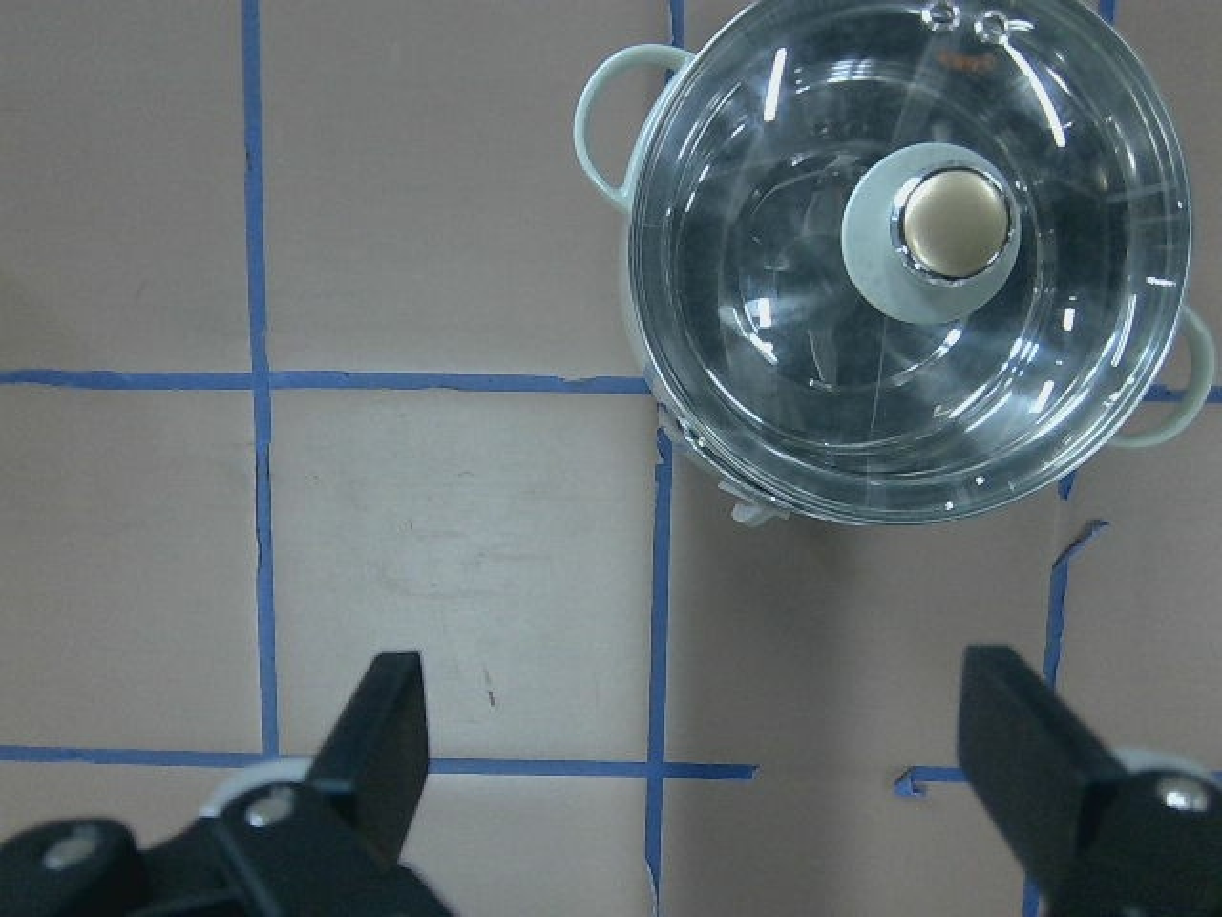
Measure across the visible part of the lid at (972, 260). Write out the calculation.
Actual size ≈ 23.4 cm
Opposite edges: (629, 260), (1186, 260)
Size in the image = 1186 − 629 = 557 px
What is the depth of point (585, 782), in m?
0.55
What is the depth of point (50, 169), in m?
0.51
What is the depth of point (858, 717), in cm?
54.3
